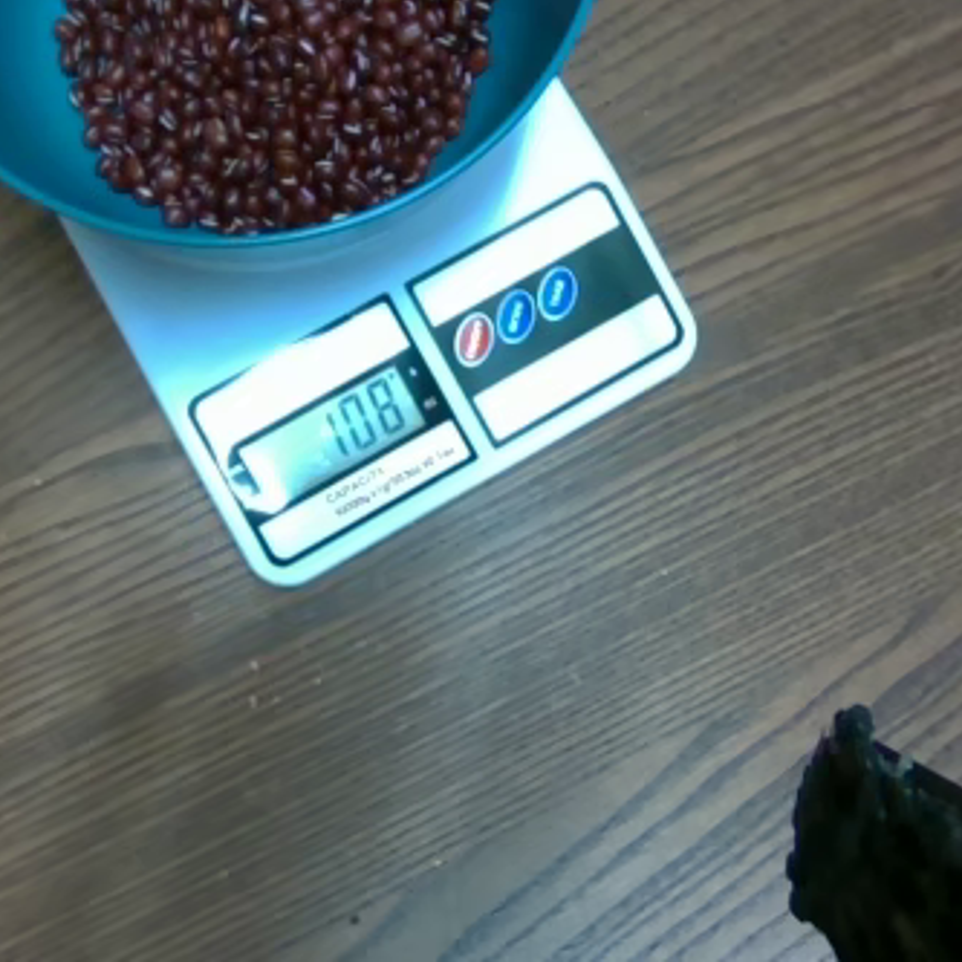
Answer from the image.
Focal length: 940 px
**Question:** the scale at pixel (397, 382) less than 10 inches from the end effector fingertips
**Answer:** Yep

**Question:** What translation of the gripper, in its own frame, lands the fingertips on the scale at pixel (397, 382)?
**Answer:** 0.3 inches right; 1.3 inches down; 7.3 inches forward

